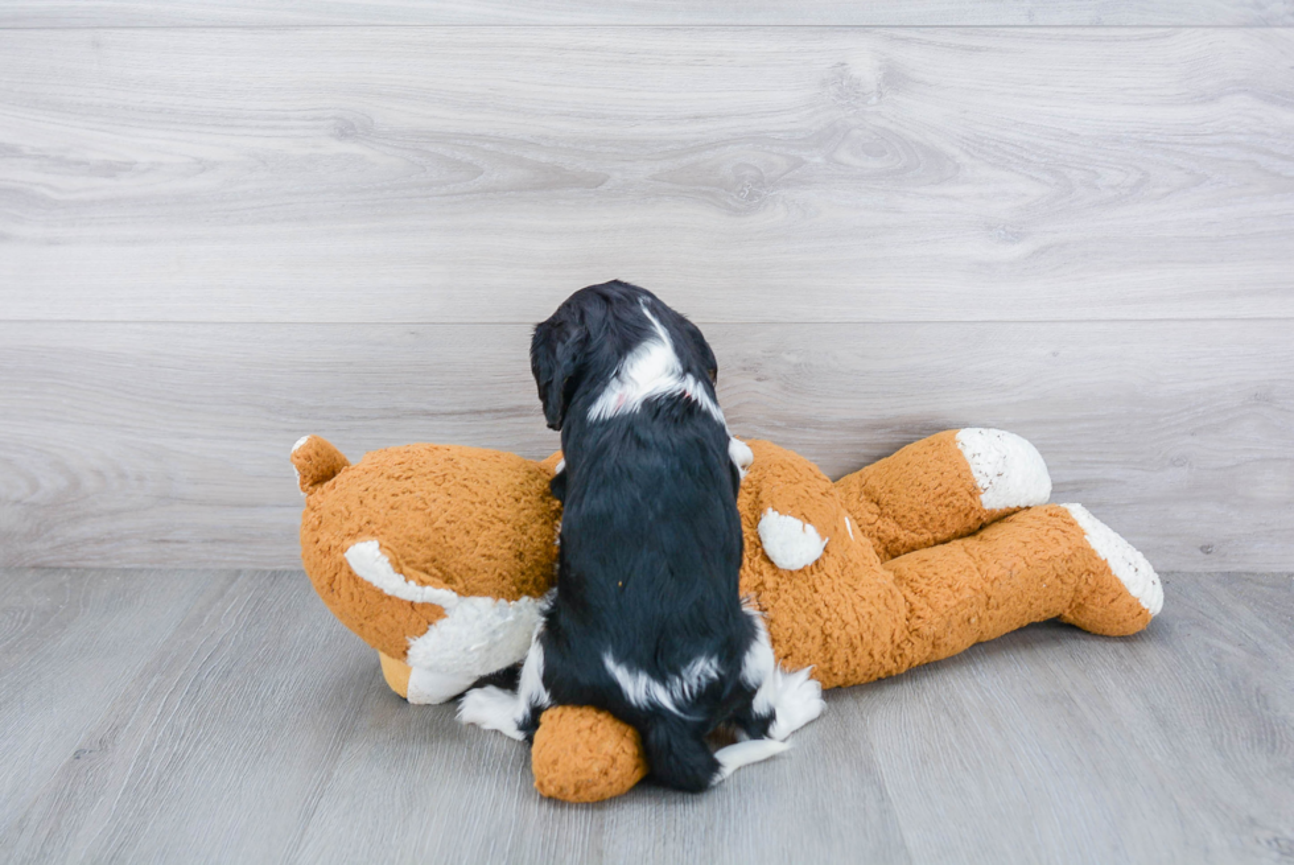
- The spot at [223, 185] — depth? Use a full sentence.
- Relative to the camera, the spot at [223, 185] sits at a depth of 82 cm.
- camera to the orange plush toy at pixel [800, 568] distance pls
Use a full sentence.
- The camera is separated from the orange plush toy at pixel [800, 568] by 73 cm.
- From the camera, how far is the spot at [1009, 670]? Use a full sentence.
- In this image, the depth of the spot at [1009, 670] is roughly 76 cm.
